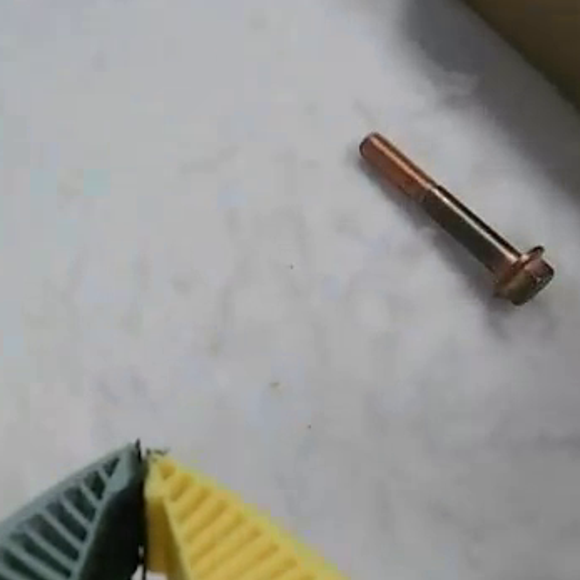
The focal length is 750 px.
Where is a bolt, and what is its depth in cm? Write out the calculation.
Location: (453, 219)
Endpoints: (366, 164), (544, 288)
Size in the image = √((544 − 366)² + (288 − 164)²) = 217 px
True size ≈ 6.8 cm
Depth = focal length × true size / size in the image = 750 × 6.8 / 217 = 23.5 cm
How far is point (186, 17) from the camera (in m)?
0.28
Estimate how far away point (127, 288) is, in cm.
25.6
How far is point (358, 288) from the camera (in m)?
0.24
